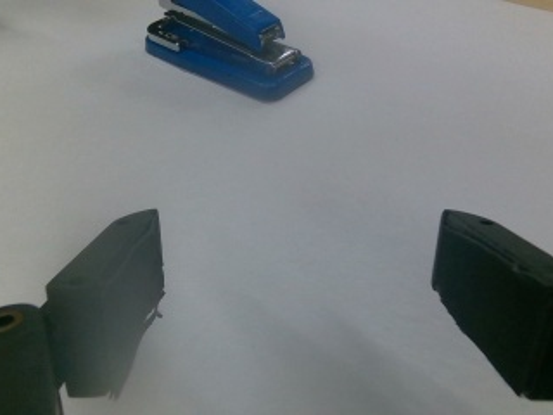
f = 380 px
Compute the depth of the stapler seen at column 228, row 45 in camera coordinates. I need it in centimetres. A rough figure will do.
About 25 centimetres.

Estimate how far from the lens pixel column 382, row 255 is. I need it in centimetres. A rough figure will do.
Somewhere near 16 centimetres.

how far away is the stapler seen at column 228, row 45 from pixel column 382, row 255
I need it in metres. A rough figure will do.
That's roughly 0.17 metres.

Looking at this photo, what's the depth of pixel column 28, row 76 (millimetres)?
266 millimetres.

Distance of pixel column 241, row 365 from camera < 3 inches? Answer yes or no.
no

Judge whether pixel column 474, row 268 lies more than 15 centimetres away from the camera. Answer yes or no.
no

